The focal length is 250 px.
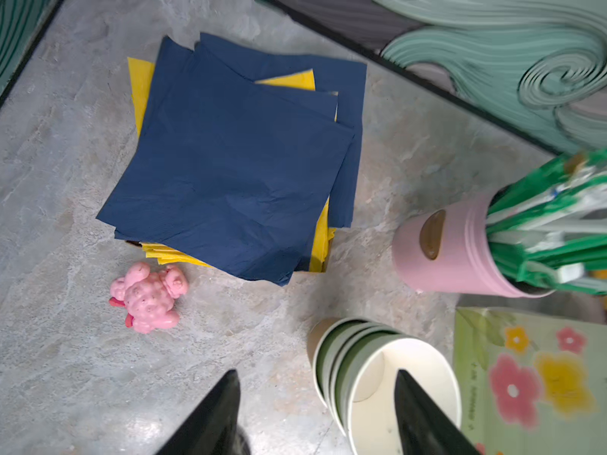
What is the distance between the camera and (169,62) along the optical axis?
27.4cm

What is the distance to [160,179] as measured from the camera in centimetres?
26.5

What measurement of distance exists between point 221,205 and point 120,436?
0.25 metres

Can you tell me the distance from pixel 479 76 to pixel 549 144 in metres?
0.23

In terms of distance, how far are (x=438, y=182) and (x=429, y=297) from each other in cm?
17.4

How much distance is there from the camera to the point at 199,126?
0.29 meters

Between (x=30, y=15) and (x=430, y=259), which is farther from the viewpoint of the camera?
(x=30, y=15)

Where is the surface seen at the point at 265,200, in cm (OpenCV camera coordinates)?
(-4.3, -2.9, 29.9)

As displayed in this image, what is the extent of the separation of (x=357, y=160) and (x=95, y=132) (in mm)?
311

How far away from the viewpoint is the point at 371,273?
0.36 metres

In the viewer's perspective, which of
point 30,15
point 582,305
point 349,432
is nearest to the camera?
point 349,432

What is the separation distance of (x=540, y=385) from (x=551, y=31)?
0.43 meters

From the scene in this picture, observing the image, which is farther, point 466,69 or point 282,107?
point 466,69

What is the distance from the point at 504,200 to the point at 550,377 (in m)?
0.18

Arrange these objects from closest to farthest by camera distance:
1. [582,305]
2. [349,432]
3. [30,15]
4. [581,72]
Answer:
[349,432] → [30,15] → [581,72] → [582,305]

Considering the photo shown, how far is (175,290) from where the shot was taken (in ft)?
0.93

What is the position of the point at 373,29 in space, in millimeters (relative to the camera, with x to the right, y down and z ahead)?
(114, -301, 416)

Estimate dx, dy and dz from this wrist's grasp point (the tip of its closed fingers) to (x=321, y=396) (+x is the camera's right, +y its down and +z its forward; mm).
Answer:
(12, 90, 134)

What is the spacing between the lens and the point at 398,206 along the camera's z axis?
0.39 m

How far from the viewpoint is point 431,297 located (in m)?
0.37

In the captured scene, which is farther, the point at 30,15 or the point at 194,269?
the point at 30,15

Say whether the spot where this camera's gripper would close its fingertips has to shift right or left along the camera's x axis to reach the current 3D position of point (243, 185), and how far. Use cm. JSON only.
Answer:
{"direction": "left", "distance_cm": 7.2}

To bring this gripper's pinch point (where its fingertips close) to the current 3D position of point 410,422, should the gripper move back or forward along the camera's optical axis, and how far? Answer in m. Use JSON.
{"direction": "back", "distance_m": 0.018}

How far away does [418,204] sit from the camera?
1.285ft

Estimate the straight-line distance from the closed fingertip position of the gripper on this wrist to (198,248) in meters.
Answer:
0.20

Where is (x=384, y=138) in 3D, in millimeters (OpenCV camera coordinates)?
(129, -131, 400)

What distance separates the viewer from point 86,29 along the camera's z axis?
0.34 meters
